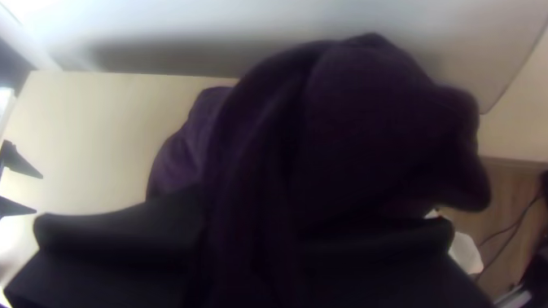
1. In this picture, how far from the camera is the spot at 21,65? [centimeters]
Approximately 126.9 centimeters.
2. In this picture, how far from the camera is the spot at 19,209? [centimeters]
Approximately 31.6 centimeters.
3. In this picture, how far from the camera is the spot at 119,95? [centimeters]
Approximately 51.5 centimeters.
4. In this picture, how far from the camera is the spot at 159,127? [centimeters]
Approximately 46.1 centimeters.
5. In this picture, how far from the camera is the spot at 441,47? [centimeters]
Approximately 50.0 centimeters.
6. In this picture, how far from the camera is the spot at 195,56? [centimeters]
Approximately 75.2 centimeters.
